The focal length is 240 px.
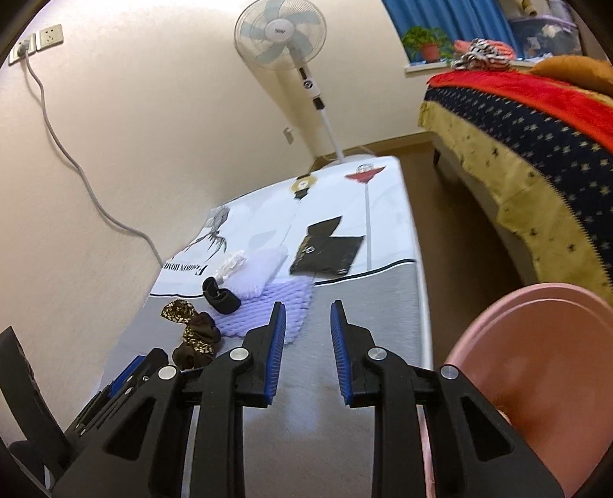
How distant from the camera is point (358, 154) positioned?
53.28 inches

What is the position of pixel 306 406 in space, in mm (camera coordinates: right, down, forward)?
(0, 127, 164)

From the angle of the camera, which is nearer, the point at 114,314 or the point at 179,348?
the point at 179,348

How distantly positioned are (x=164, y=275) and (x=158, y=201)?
17.2cm

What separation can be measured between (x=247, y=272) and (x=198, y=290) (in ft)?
0.422

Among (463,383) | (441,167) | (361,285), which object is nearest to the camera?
(463,383)

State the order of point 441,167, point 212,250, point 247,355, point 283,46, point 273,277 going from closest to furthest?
point 247,355 → point 273,277 → point 212,250 → point 283,46 → point 441,167

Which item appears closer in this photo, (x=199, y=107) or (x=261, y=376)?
(x=261, y=376)

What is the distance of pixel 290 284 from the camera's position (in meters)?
0.275

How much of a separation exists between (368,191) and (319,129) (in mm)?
1208

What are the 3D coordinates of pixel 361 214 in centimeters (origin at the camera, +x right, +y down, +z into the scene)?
(7.9, -4.9, 33.6)

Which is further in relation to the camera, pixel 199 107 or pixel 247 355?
pixel 199 107

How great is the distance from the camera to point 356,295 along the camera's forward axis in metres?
0.234

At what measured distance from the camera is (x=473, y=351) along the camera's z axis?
0.479 ft

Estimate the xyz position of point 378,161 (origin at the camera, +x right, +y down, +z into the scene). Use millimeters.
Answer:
(146, -178, 450)

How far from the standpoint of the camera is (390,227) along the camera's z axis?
0.286 m

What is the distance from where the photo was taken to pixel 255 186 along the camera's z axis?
2.832 feet

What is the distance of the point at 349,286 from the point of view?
0.247 metres

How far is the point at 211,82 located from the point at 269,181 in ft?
1.572

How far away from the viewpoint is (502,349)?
0.525 ft

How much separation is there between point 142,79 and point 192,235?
1.532ft

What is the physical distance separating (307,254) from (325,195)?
0.522 feet

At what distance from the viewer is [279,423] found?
0.522ft
